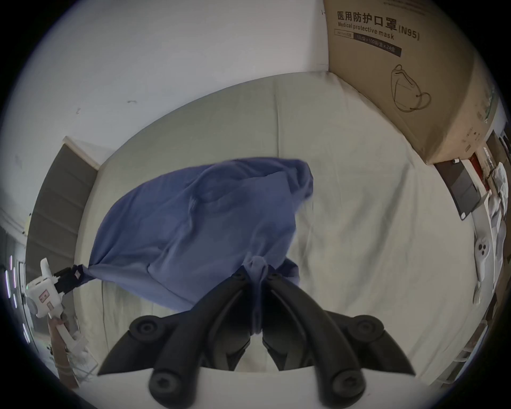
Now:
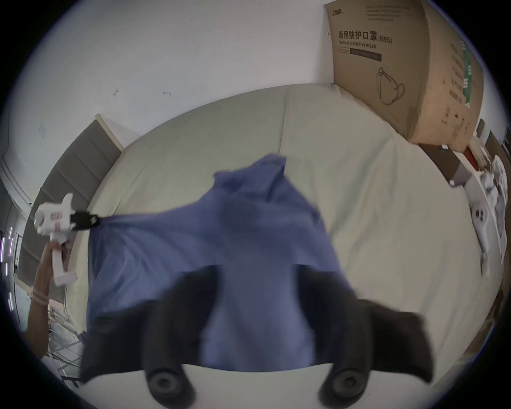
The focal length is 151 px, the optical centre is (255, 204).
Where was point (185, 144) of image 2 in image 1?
[158, 176]
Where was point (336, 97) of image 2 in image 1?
[337, 93]
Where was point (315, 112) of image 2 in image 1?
[317, 122]
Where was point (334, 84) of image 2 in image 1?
[330, 72]
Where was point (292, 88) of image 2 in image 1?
[280, 80]
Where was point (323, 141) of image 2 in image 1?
[334, 179]
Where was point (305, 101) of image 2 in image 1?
[301, 101]
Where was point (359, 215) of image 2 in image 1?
[370, 294]
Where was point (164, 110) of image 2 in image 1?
[134, 120]
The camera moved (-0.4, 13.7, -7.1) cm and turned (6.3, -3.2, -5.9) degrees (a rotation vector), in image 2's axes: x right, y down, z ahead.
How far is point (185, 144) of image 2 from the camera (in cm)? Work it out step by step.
In image 1: (158, 176)
Lens distortion: too large to triangulate
Estimated depth ≈ 43.9 cm
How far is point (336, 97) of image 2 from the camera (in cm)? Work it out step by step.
In image 1: (337, 93)
Lens distortion: too large to triangulate
Estimated depth ≈ 43.8 cm
